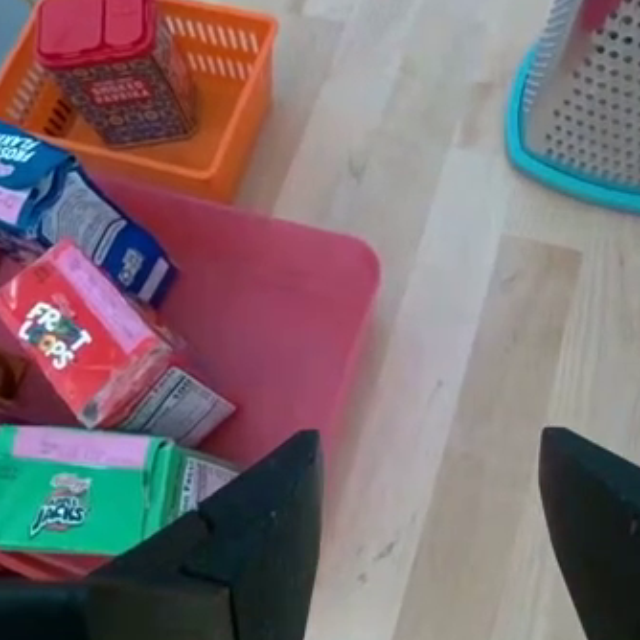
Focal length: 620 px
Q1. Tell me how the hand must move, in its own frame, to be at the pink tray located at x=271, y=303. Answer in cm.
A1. The hand-frame displacement from the fingertips to the pink tray located at x=271, y=303 is 6.9 cm left, 4.8 cm down and 25.1 cm forward.

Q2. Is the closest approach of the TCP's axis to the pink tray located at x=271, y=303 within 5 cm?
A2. no

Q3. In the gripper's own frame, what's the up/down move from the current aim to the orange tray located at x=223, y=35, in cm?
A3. Looks like 10.2 cm up.

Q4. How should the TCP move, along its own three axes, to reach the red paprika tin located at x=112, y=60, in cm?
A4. Go 15.0 cm left, 8.4 cm up and 26.5 cm forward.

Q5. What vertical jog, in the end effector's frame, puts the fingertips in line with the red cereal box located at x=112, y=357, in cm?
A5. The TCP, moving up or down in the end effector's frame to center on the red cereal box located at x=112, y=357, needs to go 3.0 cm down.

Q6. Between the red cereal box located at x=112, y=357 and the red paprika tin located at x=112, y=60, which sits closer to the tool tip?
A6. I'd say the red cereal box.

